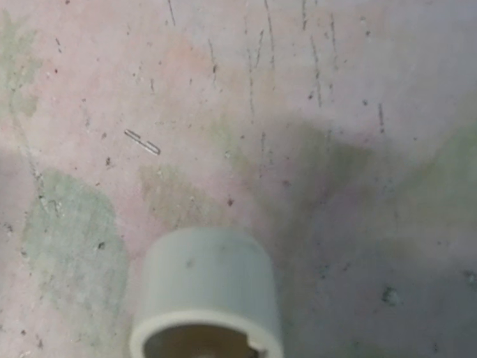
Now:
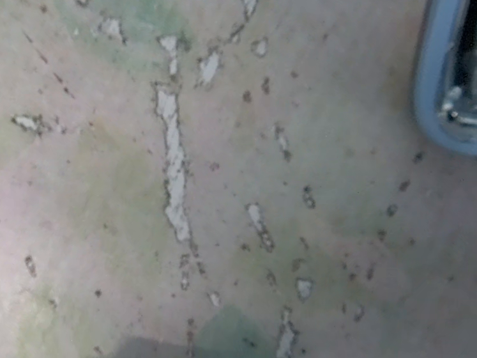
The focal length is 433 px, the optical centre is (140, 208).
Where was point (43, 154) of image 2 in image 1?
out of view
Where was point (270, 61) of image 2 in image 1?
out of view
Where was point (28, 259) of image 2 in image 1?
out of view
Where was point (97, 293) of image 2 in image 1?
out of view
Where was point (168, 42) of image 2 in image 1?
out of view
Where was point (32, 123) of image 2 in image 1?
out of view
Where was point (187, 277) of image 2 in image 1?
out of view
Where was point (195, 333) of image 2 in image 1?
out of view
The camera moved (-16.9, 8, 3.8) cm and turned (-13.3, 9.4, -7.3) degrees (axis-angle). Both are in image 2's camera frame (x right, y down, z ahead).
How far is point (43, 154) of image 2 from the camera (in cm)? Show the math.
Match in image 1: out of view, so can't triangulate
Estimated depth ≈ 9.8 cm
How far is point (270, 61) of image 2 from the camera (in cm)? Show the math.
Match in image 1: out of view, so can't triangulate
Estimated depth ≈ 9.5 cm
